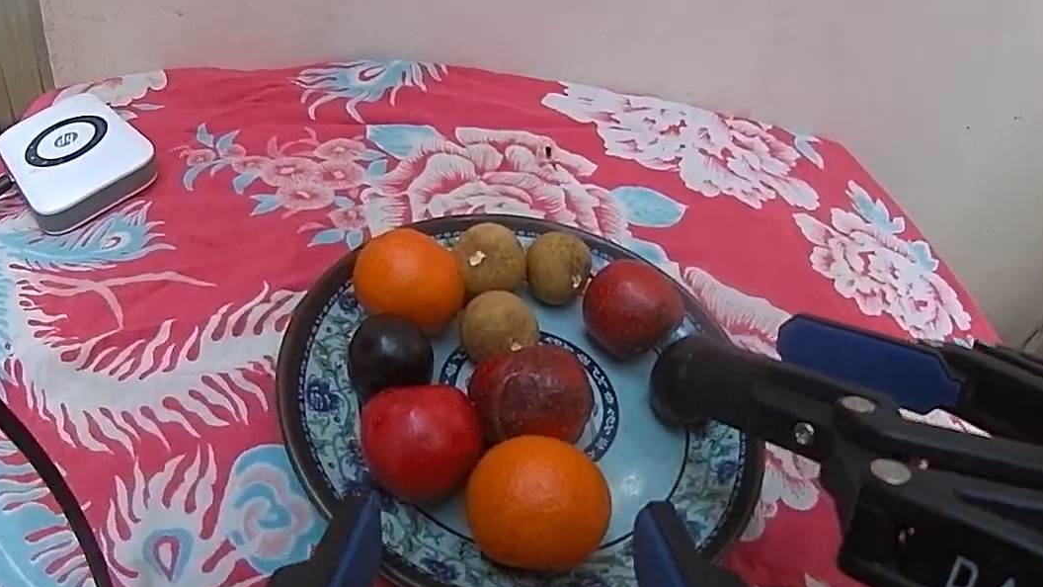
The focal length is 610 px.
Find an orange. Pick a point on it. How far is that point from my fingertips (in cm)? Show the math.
Where the fingertips would meet: pixel (502, 517), depth: about 13.1 cm
Orange: pixel (536, 495), depth: about 13.1 cm
Ahead = object depth - fingertip depth = 13.1 - 13.1 = 0.0 cm
Right of the fingertips: about 0.7 cm
Down from the fingertips: about -0.5 cm
Straight-line distance = sqrt(ahead^2 + right^2 + down^2) = sqrt(0.0^2 + 0.7^2 + (-0.5)^2) = 0.9 cm
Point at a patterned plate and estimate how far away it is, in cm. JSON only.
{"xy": [712, 468], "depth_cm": 17.7}
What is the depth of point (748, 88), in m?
0.364
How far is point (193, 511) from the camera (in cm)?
14.3
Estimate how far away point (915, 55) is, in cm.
35.1
